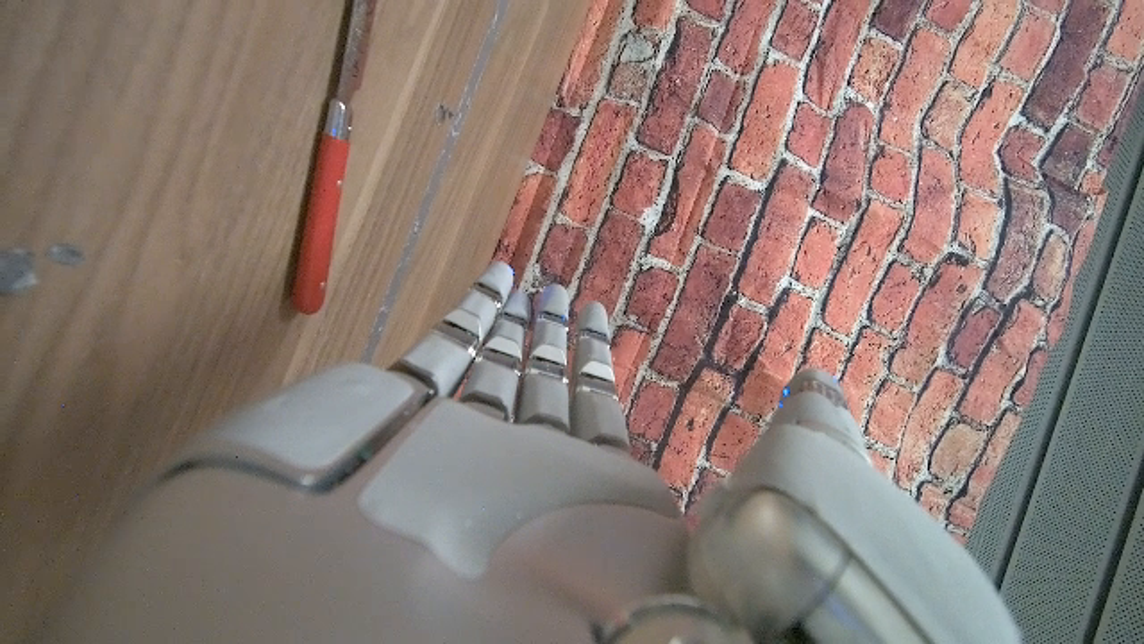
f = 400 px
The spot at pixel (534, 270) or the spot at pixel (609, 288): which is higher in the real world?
spot at pixel (609, 288)
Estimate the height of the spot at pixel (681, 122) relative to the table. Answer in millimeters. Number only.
183
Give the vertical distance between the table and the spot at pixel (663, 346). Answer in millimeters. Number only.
274
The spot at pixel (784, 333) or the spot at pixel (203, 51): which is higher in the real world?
spot at pixel (784, 333)
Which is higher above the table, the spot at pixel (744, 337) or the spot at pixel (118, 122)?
spot at pixel (744, 337)
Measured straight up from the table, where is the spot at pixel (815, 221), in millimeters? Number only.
407
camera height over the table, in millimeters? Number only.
144
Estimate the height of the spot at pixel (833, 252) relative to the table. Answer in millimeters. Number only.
448
